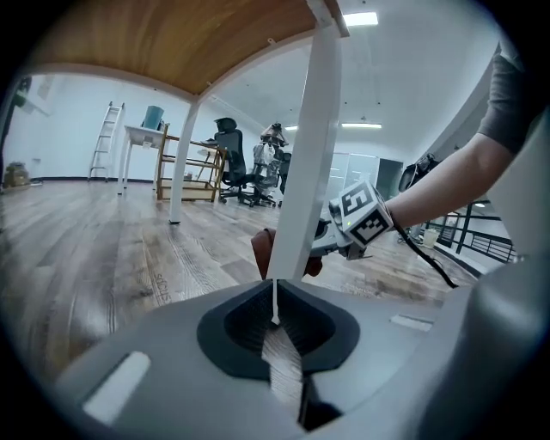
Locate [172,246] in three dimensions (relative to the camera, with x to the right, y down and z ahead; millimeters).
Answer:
(-382, 107, 410)

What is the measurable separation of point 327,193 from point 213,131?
14.962ft

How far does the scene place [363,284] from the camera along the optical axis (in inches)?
15.68

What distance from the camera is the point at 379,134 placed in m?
3.468

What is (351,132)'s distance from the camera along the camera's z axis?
13.379 ft

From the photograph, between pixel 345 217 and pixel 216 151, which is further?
pixel 216 151

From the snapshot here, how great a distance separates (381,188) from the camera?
3762 millimetres

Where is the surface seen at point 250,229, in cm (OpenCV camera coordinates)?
(-14.8, 7.2, 81.7)

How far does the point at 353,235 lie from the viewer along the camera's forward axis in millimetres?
180

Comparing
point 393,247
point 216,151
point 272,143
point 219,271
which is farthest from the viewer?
point 272,143

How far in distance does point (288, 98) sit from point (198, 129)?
3154mm

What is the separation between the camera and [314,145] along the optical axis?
0.167 meters

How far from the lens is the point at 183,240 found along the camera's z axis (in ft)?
1.566

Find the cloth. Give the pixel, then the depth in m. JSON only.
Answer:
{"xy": [262, 250], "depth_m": 0.257}

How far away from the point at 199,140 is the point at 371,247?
14.857 feet

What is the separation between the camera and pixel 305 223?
18.4 cm

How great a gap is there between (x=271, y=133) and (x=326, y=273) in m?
2.744

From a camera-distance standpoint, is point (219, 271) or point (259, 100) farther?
point (259, 100)

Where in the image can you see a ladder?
(108,137)
